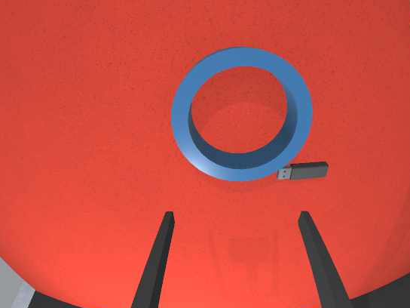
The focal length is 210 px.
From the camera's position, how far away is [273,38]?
5.15 inches

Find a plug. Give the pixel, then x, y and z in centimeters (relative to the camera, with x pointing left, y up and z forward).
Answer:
(303,170), at (-8.8, -1.6, 17.8)

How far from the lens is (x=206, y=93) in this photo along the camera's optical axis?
6.11 inches

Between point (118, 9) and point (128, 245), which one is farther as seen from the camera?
point (128, 245)

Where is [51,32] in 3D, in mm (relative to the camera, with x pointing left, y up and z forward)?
(133, 101, 127)

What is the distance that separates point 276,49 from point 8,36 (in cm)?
25.1

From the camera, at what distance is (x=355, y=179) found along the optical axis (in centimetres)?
19.3

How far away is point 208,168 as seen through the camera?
160 mm

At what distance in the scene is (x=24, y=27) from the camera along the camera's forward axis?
0.121 metres

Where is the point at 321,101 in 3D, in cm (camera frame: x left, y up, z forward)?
(-9.5, 4.3, 15.2)

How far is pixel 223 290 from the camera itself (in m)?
0.322

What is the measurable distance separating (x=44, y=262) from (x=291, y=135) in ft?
1.745

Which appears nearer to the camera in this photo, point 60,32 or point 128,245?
point 60,32

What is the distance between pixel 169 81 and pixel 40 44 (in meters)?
0.129

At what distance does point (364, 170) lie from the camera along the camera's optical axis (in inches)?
7.35

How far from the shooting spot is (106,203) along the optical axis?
0.219m

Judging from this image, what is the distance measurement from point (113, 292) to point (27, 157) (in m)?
0.342
